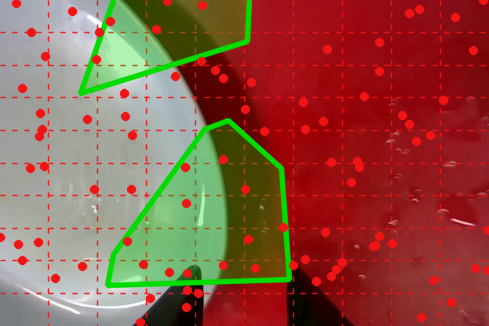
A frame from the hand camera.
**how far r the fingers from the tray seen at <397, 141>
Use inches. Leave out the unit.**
2.7

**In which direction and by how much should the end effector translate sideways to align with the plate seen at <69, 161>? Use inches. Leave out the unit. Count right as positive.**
-3.0

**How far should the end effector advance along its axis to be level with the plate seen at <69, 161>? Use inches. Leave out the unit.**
1.9

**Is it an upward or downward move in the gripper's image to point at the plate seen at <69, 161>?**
up

